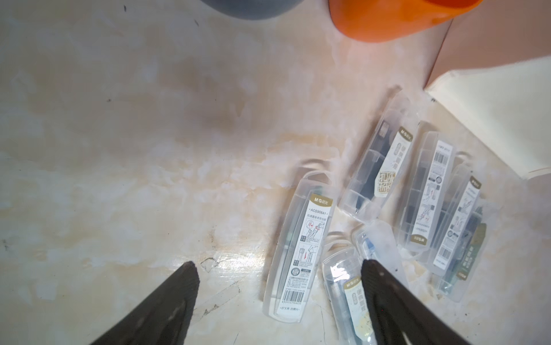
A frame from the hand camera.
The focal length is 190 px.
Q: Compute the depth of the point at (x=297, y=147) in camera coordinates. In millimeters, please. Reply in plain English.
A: From the viewpoint of this photo, the point at (x=297, y=147) is 190 mm away.
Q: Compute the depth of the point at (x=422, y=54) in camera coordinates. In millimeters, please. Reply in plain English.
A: From the viewpoint of this photo, the point at (x=422, y=54) is 220 mm away.
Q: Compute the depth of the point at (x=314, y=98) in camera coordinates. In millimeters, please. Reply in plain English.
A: From the viewpoint of this photo, the point at (x=314, y=98) is 190 mm away.
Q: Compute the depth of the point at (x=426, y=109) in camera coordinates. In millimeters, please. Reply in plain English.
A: From the viewpoint of this photo, the point at (x=426, y=109) is 229 mm away.
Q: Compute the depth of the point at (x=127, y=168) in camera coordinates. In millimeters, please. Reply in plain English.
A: From the viewpoint of this photo, the point at (x=127, y=168) is 152 mm away.
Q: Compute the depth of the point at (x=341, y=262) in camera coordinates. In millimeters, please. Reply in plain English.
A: From the viewpoint of this photo, the point at (x=341, y=262) is 199 mm away.
